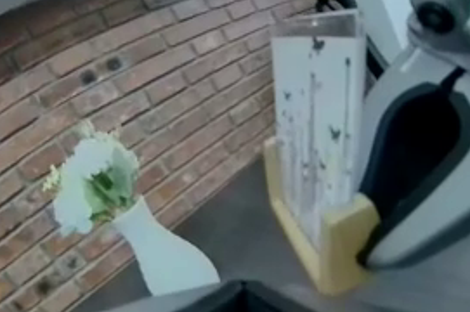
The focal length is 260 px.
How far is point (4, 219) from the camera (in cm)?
48.7
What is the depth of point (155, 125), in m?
0.670
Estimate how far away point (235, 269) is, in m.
0.436
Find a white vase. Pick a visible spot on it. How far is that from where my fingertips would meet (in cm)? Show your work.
Where the fingertips would meet: pixel (246, 273), depth: about 11.0 cm
White vase: pixel (172, 267), depth: about 35.7 cm
Ahead = object depth - fingertip depth = 35.7 - 11.0 = 24.7 cm
Right of the fingertips: about -9.0 cm
Down from the fingertips: about 11.4 cm
Straight-line distance = sqrt(ahead^2 + right^2 + down^2) = sqrt(24.7^2 + (-9.0)^2 + 11.4^2) = 28.7 cm
